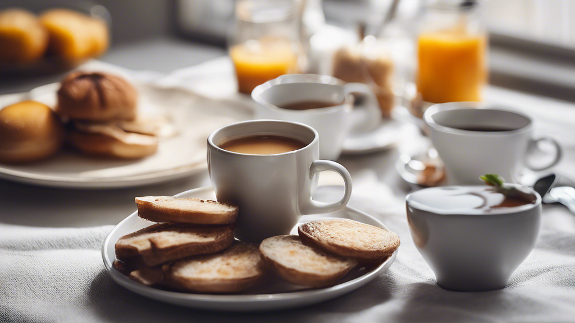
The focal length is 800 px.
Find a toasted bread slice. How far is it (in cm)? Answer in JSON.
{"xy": [172, 243], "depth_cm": 52.5}
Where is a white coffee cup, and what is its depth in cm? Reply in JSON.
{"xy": [270, 179], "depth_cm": 57.5}
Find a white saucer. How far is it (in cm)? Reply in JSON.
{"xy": [258, 294], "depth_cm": 52.8}
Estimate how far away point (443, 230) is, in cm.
53.0
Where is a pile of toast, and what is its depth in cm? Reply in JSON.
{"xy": [238, 263], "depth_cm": 53.1}
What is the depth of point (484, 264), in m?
0.540
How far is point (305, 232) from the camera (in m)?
0.552
